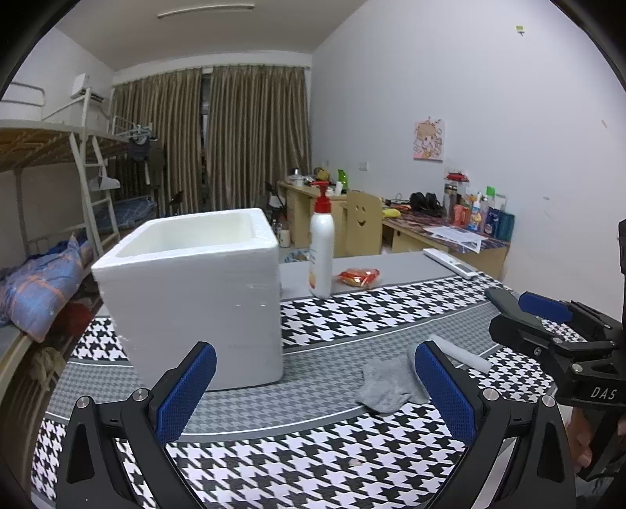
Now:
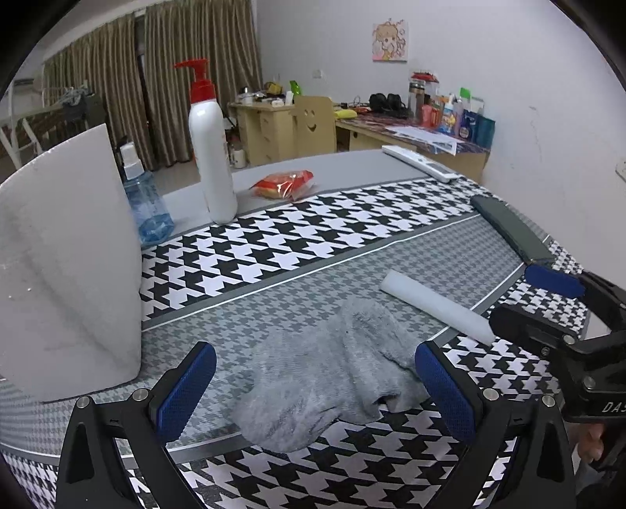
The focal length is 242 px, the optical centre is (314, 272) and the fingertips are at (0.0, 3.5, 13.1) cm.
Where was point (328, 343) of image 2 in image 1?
[401, 367]
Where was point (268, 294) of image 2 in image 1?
[363, 342]
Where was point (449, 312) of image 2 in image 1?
[464, 356]
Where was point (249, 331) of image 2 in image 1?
[355, 360]
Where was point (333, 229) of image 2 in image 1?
[395, 310]
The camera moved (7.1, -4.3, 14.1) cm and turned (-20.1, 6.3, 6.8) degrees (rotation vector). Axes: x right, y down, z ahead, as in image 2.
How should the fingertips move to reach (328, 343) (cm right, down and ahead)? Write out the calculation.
Same point in image 1: (401, 367)
Lens distortion: too large to triangulate
Depth ≈ 15.5 cm
Right of the camera ≈ 0.9 cm
Down from the camera ≈ 4.7 cm
From the fingertips = (right, down, depth) - fingertips = (0.9, 4.7, 15.5) - (0.0, 3.5, 13.1) = (0.9, 1.2, 2.4) cm
Between the fingers? no
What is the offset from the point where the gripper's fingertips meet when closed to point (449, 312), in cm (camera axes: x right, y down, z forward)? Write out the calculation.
Same point in image 1: (464, 356)
Lens distortion: too large to triangulate
Depth ≈ 16.3 cm
Right of the camera ≈ 10.4 cm
Down from the camera ≈ 3.0 cm
From the fingertips = (right, down, depth) - fingertips = (10.4, 3.0, 16.3) - (0.0, 3.5, 13.1) = (10.4, -0.5, 3.2) cm
Between the fingers? no
